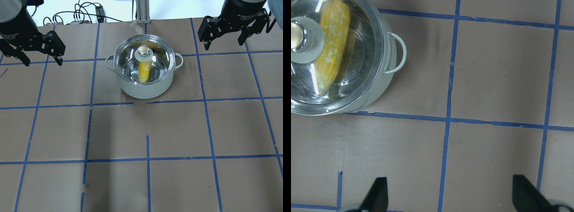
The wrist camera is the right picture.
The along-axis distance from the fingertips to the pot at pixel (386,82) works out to 26 cm.
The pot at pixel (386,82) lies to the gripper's left.
